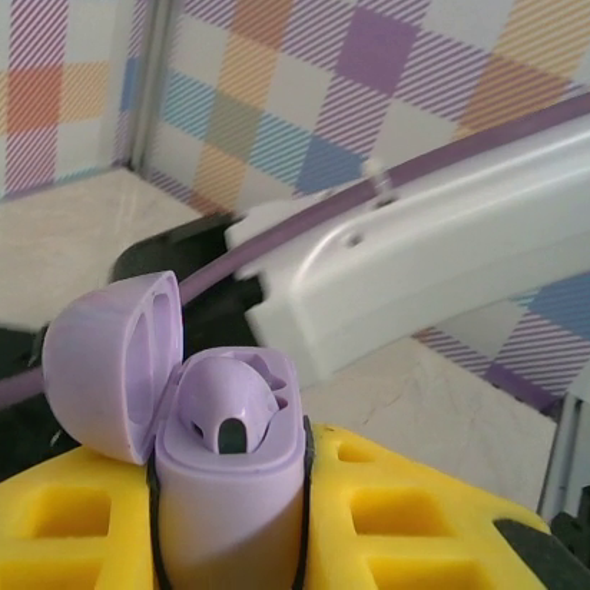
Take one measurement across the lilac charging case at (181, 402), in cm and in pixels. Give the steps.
Real size ~ 4.4 cm
Opposite edges: (103, 290), (295, 564)
Size in the image = sqrt((295 - 103)**2 + (564 - 290)**2) = 335 px
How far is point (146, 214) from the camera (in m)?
0.823
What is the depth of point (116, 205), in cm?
82.2
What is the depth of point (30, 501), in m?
0.066
